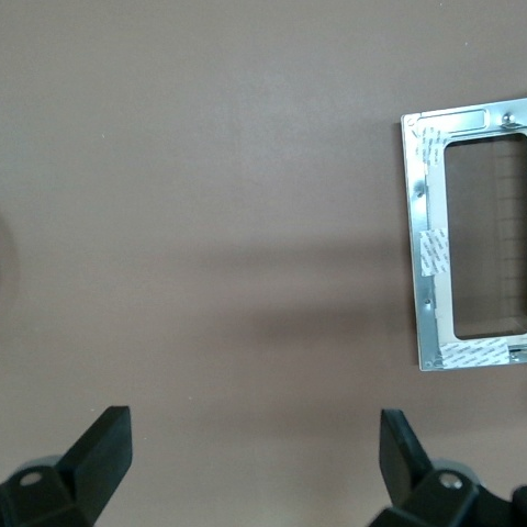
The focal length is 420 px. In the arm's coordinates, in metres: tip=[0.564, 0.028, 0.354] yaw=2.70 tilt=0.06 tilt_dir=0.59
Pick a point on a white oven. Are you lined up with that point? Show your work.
White oven: pixel (520, 186)
Spot straight below the gripper: (292, 255)
Error right in the picture ≈ 0.263 m
Error up in the picture ≈ 0.076 m
Picture right, in the arm's axes = (cos(yaw), sin(yaw)) = (cos(2.70), sin(2.70)) = (-0.904, 0.427)
Picture up, in the arm's axes = (-sin(yaw), cos(yaw)) = (-0.427, -0.904)
Move = error right × picture right + error up × picture up = 0.263 × (-0.904, 0.427) + 0.076 × (-0.427, -0.904) = (-0.270, 0.044) m
Target = tip + move = (0.564, 0.028) + (-0.270, 0.044) = (0.294, 0.072) m
Distance to move = √((-0.270)² + 0.044²) = 0.274 m
Lined up (within 0.02 m)? 0.274 ≥ 0.02, so no
